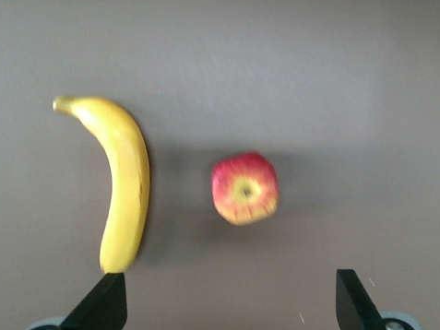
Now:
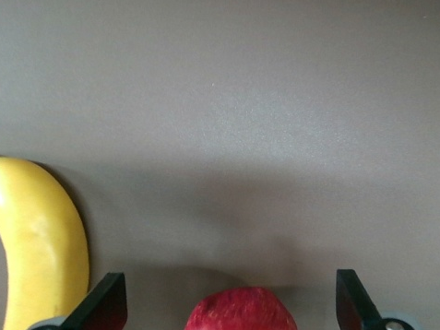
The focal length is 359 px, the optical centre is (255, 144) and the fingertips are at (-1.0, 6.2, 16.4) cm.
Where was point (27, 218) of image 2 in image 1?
[112, 127]
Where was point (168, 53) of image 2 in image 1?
[175, 21]
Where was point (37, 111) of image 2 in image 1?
[99, 67]
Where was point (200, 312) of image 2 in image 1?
[220, 163]
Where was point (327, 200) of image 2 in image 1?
[284, 100]
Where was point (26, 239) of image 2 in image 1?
[115, 139]
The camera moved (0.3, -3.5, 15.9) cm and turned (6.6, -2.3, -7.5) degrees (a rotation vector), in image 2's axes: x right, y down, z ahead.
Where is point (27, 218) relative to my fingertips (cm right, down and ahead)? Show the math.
In image 1: (112, 127)
Lens distortion: small
Corrected for the turn = (112, 127) rotated by (-6.6, 2.3, 7.5) degrees = (129, 151)
Shift in x = 129 - 27 = 102 px
Pixels from centre = 129 - 255 = -126 px
Depth = (focal length × move right - pixels from centre × move ahead) / shift = (359 × 0.3 - (-126) × 15.9) / 102 = (107.7 - (-2003.4)) / 102 = 2111.1 / 102 = 20.7 cm
Right of the camera ≈ -13.3 cm
Down from the camera ≈ 4.3 cm
Offset = (right, down, depth) - fingertips = (-13.3, 4.3, 20.7) - (-1.0, 6.2, 16.4) = (-12.3, -1.9, 4.3) cm
Between the fingers? no
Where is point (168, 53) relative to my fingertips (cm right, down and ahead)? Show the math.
In image 1: (175, 21)
Lens distortion: small
Corrected for the turn = (175, 21) rotated by (-6.6, 2.3, 7.5) degrees = (206, 58)
Shift in x = 206 - 168 = 38 px
Pixels from centre = 206 - 255 = -49 px
Depth = (focal length × move right - pixels from centre × move ahead) / shift = (359 × 0.3 - (-49) × 15.9) / 38 = (107.7 - (-779.1)) / 38 = 886.8 / 38 = 23.3 cm
Right of the camera = (x - centre x) × depth / focal length = (168 - 255) × 23.3 / 359 = -5.6 cm
Down from the camera = (y - centre y) × depth / focal length = (53 - 144) × 23.3 / 359 = -5.9 cm
Offset = (right, down, depth) - fingertips = (-5.6, -5.9, 23.3) - (-1.0, 6.2, 16.4) = (-4.6, -12.1, 6.9) cm
Between the fingers? no
